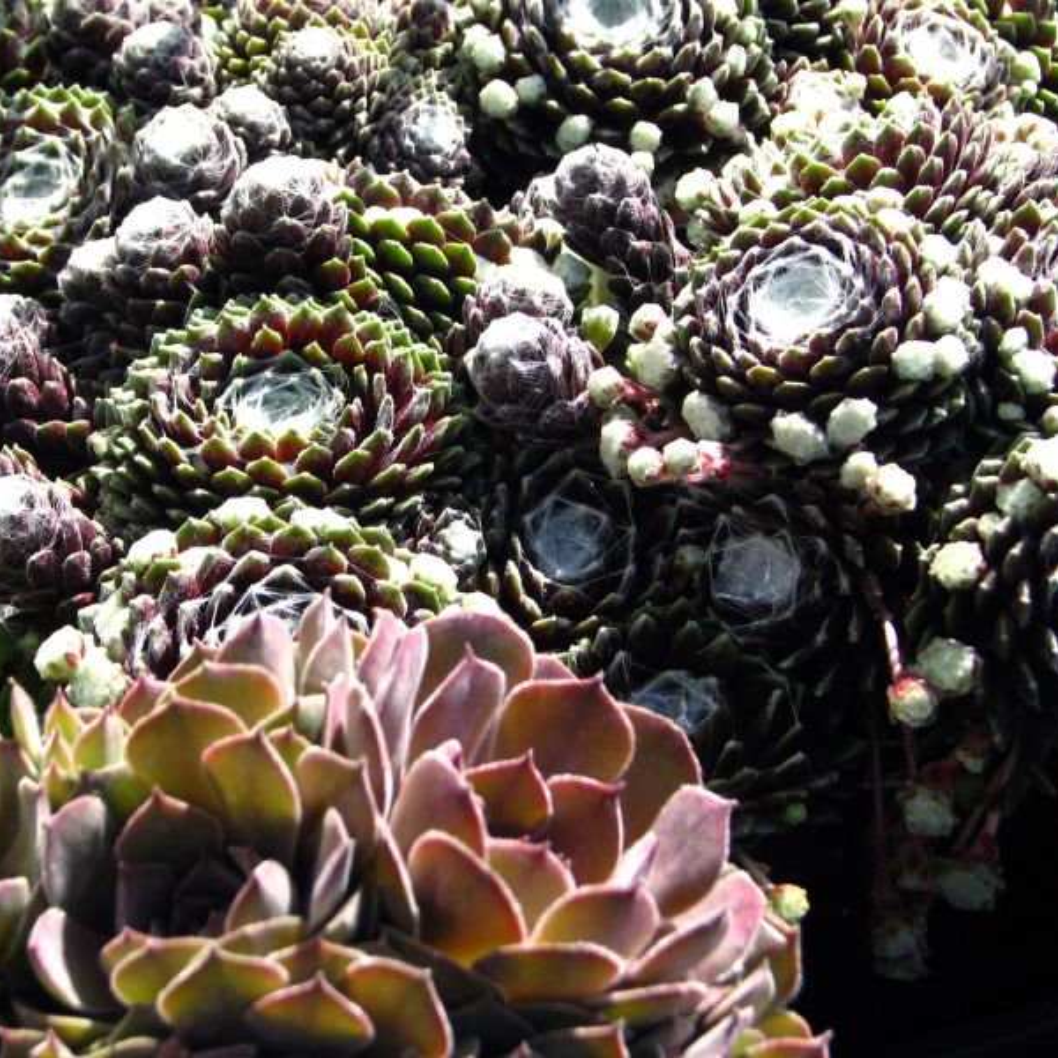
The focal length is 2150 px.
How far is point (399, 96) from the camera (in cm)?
39.0
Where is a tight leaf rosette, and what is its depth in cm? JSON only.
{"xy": [279, 415], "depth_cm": 33.3}
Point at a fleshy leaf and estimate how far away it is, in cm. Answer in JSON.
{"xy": [551, 972], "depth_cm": 23.7}
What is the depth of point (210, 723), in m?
0.245
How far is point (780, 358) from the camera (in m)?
0.307
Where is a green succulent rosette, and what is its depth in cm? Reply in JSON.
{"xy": [14, 189], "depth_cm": 38.0}
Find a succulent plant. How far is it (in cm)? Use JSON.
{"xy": [803, 353], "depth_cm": 30.6}
